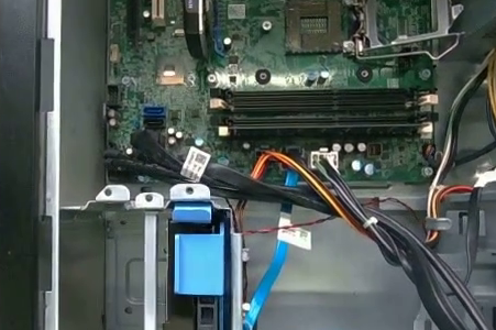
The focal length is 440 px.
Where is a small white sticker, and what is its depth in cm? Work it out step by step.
Pixel: (198, 158)
Edges: (188, 177), (201, 150)
Apparent size = sqrt((201 - 188)**2 + (177 - 150)**2) = 30 px
Actual size ~ 1.9 cm
Depth = focal length * actual size / apparent size = 440 * 1.9 / 30 = 27.9 cm
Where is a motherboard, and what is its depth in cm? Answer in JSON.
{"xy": [260, 37], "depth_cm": 33.0}
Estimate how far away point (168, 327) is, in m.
0.194
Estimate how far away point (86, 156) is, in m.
0.267
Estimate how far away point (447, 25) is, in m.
0.293
